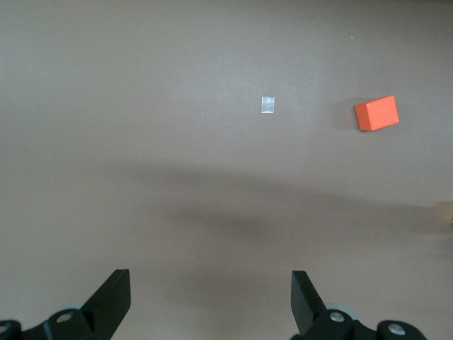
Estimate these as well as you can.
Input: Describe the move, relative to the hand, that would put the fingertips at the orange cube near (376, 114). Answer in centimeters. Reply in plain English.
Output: 26.7 centimeters to the right, 13.6 centimeters up and 32.3 centimeters forward to reach the orange cube near (376, 114).
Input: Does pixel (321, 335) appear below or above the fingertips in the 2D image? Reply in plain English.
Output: Pixel (321, 335) appears below the fingertips in the 2D image.
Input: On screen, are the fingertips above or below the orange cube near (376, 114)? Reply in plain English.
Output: In the shot, the fingertips are below the orange cube near (376, 114).
